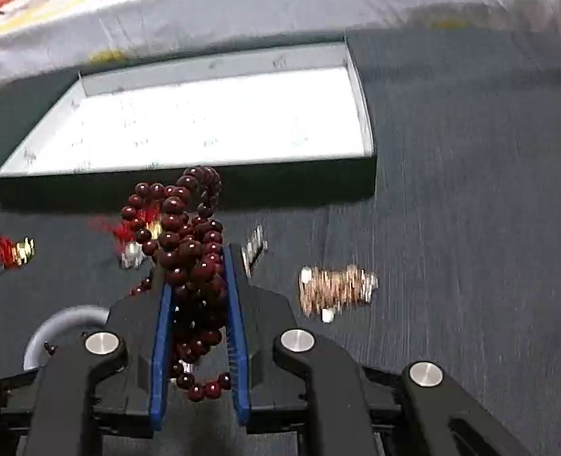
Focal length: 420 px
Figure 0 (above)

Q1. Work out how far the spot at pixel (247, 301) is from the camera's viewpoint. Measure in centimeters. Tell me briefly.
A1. 9.3 centimeters.

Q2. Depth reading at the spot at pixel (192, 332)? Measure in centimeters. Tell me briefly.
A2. Depth: 11.2 centimeters.

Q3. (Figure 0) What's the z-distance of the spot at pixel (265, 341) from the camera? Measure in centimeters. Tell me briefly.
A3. Estimated at 8.2 centimeters.

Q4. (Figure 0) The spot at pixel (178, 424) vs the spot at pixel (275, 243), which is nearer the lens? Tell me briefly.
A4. That would be the spot at pixel (178, 424).

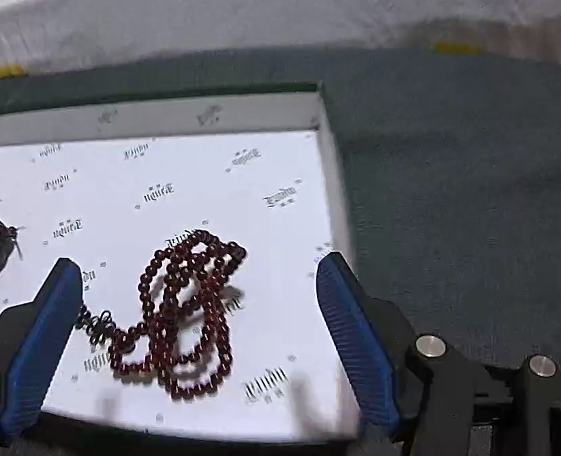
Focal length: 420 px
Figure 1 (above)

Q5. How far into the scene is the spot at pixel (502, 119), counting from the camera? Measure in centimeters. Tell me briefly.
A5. Maybe 28.4 centimeters.

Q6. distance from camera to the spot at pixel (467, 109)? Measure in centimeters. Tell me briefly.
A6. Estimated at 29.5 centimeters.

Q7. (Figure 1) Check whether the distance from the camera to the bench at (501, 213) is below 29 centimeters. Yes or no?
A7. Yes.

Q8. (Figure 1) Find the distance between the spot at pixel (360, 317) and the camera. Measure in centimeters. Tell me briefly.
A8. It's about 9.5 centimeters away.

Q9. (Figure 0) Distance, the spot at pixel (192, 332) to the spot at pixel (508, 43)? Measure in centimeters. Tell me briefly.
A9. It comes to 55.0 centimeters.

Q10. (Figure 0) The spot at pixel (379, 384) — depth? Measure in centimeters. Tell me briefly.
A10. Roughly 7.6 centimeters.

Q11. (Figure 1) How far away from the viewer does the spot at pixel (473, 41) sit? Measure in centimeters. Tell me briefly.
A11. 40.9 centimeters or so.

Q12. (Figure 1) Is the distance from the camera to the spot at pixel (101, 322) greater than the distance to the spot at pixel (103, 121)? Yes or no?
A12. No.

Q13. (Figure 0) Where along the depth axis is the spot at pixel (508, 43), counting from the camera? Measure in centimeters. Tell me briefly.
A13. 46.0 centimeters.

